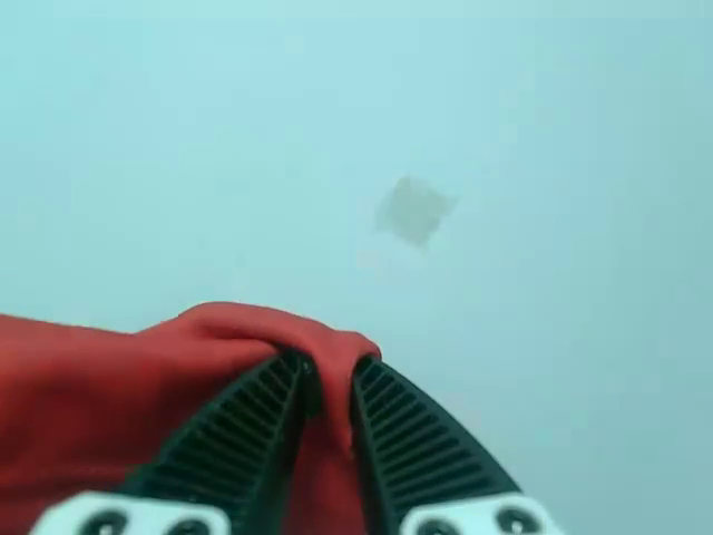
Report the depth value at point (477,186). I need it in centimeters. 49.8 cm
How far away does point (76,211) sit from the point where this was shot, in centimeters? 50.5 cm
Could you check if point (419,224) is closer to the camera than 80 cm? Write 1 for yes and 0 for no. 1
